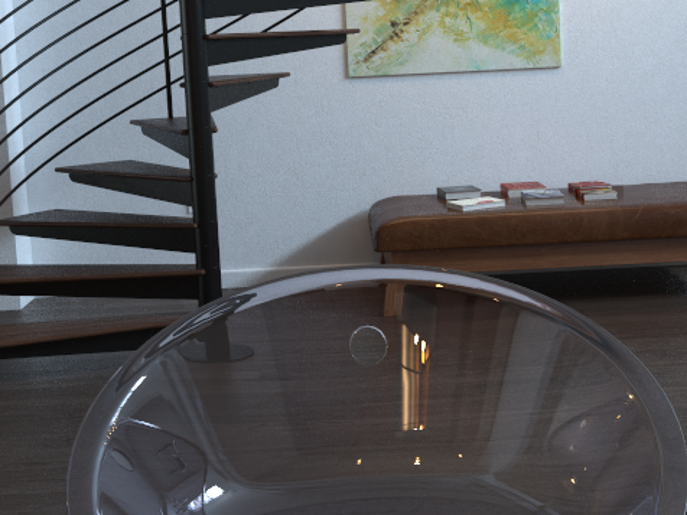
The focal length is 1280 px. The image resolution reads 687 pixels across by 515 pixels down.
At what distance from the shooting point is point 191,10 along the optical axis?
196 inches

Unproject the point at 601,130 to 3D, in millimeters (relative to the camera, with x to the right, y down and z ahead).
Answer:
(1332, -656, 6568)

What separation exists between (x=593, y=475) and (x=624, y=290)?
5.05 metres

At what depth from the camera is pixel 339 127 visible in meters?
6.56

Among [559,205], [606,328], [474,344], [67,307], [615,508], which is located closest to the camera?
[615,508]

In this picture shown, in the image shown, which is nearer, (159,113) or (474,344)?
(474,344)

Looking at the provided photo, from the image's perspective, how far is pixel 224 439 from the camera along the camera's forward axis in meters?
1.26

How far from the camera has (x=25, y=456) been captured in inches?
161

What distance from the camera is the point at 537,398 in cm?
125

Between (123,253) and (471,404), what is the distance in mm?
5524

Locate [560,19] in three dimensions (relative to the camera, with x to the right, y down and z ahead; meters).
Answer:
(1.11, -1.22, 6.47)

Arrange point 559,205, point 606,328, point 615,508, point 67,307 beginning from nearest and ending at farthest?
point 615,508
point 606,328
point 559,205
point 67,307

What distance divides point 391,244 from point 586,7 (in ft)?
5.74

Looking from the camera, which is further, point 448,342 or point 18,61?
point 18,61

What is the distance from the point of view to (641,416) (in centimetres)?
114

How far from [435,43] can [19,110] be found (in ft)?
7.04

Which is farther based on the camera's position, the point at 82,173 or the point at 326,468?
the point at 82,173

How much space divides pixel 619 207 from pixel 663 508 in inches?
191

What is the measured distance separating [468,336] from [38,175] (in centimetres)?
558

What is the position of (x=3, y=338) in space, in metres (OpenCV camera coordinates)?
(-1.30, 0.31, 4.94)

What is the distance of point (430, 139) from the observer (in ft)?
21.6

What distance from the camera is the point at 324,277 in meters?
1.32

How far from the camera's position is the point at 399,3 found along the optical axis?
21.1 feet
